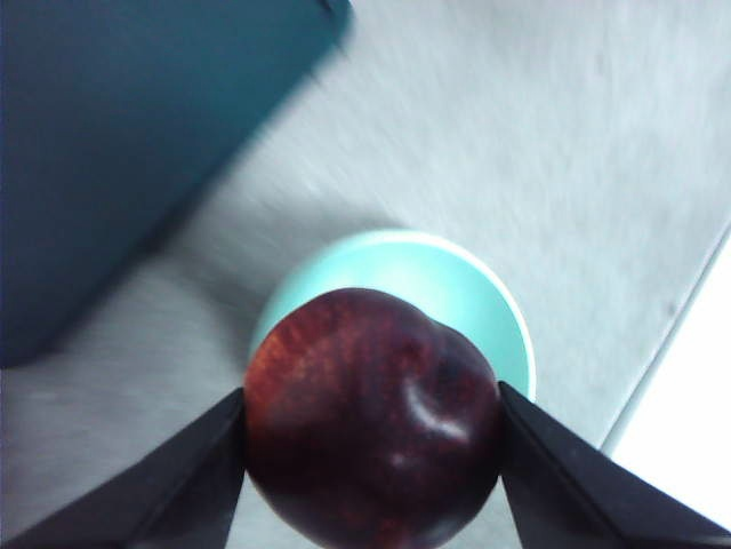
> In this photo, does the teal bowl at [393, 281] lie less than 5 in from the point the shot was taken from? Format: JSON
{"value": false}
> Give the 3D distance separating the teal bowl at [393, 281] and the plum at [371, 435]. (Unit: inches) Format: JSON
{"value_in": 6.7}
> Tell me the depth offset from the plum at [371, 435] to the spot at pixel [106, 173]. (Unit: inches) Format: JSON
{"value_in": 6.6}
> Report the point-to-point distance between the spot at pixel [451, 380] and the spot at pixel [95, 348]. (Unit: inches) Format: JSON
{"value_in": 8.3}
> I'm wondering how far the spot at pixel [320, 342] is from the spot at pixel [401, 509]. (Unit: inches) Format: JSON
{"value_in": 1.4}
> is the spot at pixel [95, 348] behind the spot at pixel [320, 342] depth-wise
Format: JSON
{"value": true}
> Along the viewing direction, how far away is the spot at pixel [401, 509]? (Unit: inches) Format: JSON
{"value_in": 3.7}
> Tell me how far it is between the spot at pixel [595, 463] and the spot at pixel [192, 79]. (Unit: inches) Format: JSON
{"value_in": 10.8}
